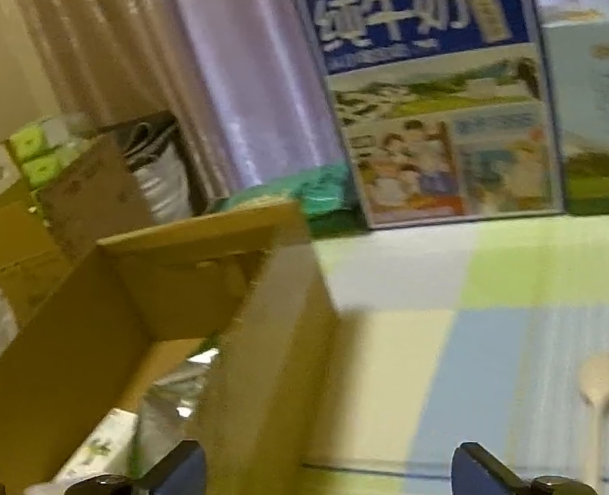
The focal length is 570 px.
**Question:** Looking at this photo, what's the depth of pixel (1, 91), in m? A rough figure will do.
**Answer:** Approximately 1.8 metres.

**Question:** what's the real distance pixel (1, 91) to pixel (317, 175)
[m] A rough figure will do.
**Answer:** Approximately 1.6 metres.

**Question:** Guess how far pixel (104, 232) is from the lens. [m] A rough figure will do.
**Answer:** Approximately 1.3 metres.

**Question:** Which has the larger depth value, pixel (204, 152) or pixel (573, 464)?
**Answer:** Pixel (204, 152).

